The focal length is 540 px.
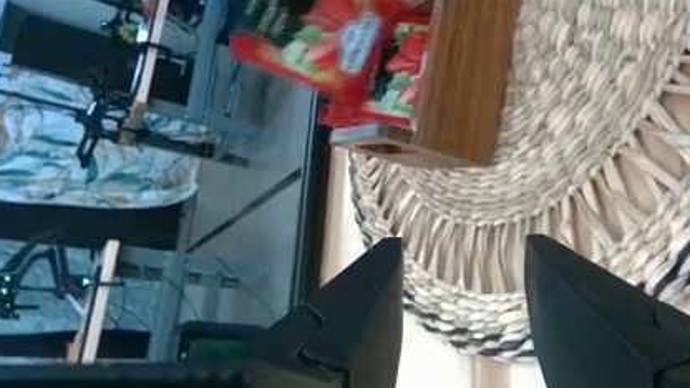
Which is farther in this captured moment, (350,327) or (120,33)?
(120,33)

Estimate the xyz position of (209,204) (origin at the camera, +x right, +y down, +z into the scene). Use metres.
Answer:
(-1.061, 0.080, 4.482)

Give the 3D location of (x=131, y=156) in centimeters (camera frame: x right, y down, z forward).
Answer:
(-147.3, -26.7, 397.4)

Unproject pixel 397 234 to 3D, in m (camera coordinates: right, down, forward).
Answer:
(0.035, 0.027, 0.358)

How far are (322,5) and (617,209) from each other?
0.551 ft

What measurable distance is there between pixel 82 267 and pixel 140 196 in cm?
58.2

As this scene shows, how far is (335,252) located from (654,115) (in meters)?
0.292

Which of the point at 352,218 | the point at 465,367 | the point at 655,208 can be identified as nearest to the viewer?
the point at 655,208

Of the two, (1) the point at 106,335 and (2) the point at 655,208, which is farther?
(1) the point at 106,335

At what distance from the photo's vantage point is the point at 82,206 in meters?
3.895

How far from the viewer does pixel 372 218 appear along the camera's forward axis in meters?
0.393

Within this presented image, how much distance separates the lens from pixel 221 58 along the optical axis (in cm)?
355.0

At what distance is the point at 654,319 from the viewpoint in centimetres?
6.5

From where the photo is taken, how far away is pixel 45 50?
3648mm

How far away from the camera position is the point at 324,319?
0.237 feet

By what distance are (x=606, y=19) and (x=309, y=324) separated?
8.63 inches

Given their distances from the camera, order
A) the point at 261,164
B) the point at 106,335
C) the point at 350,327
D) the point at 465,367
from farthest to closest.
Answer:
the point at 261,164 → the point at 106,335 → the point at 465,367 → the point at 350,327

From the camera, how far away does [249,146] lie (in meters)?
3.941

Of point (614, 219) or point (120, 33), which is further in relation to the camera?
point (120, 33)

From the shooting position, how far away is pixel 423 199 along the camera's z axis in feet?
1.106

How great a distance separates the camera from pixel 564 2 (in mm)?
250

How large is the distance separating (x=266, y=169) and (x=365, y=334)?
11.495ft

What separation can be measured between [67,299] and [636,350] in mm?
4128
